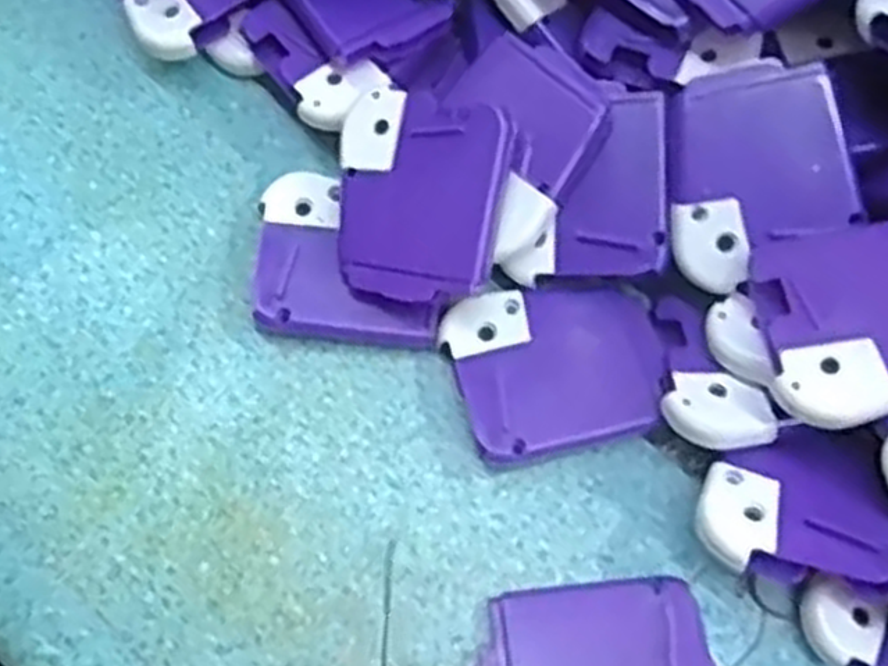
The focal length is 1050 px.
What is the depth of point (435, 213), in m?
0.311
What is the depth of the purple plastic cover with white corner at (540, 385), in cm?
31.9
